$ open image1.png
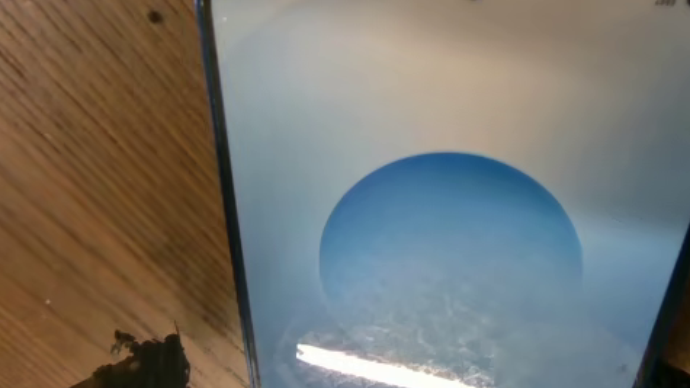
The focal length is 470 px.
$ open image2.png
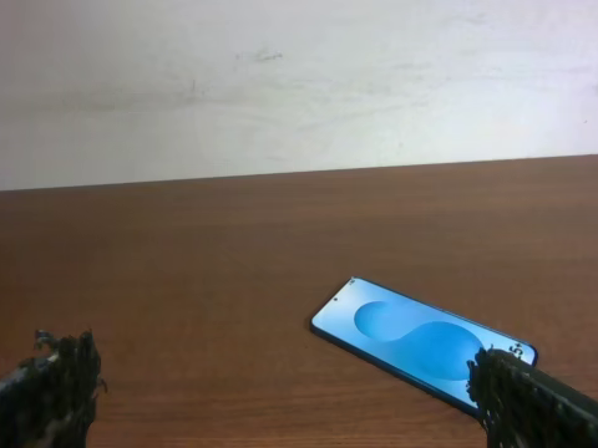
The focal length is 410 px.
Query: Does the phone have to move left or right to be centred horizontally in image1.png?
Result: Left.
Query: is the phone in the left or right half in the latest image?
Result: Right.
